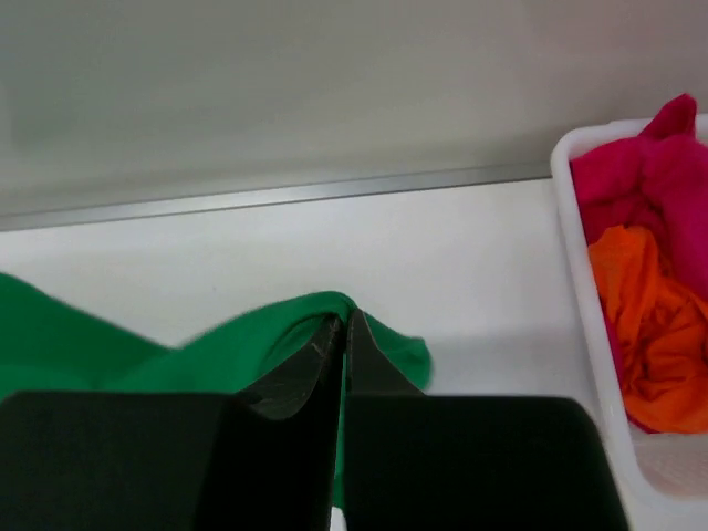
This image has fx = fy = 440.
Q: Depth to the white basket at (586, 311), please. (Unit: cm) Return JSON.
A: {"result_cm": 38.1}
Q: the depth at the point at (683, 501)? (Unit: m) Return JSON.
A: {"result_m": 0.327}
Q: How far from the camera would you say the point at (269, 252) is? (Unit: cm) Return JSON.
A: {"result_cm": 53.4}
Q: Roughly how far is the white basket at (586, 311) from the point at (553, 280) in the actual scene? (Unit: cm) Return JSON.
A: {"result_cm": 12.7}
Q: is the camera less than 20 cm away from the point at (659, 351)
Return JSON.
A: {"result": false}
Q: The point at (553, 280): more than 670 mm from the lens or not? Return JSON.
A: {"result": false}
